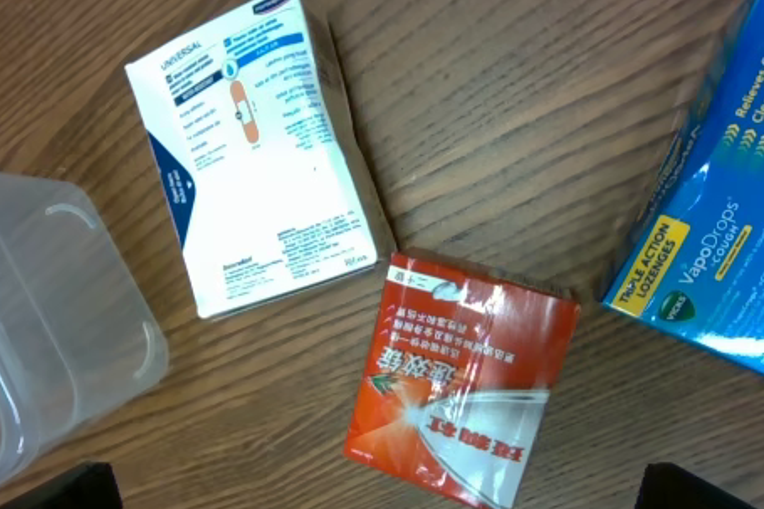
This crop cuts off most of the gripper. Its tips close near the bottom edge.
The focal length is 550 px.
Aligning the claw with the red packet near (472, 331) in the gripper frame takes 1.5 in to the right and 1.0 in down.
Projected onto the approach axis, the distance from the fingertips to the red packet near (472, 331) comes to 4.1 in.
